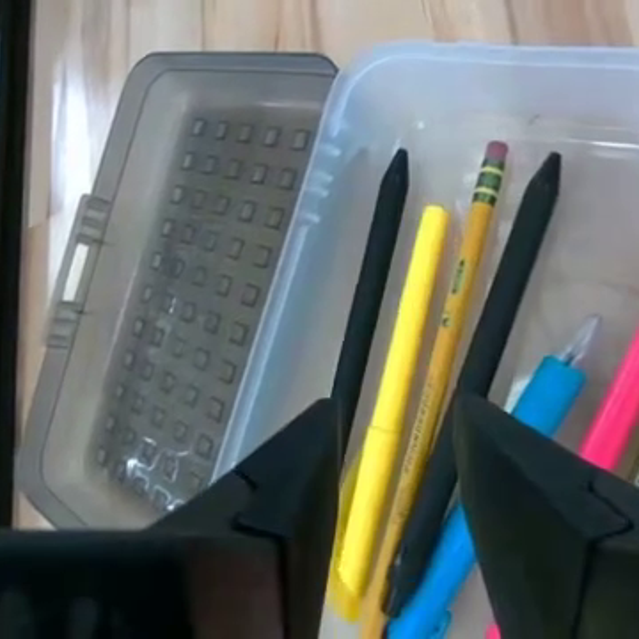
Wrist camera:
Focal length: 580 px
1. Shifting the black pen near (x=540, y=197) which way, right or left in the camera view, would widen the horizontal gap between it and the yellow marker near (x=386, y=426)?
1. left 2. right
2. right
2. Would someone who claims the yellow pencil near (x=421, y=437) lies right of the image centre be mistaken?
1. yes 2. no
2. no
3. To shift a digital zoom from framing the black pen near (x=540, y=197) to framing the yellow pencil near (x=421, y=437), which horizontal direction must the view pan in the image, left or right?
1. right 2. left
2. left
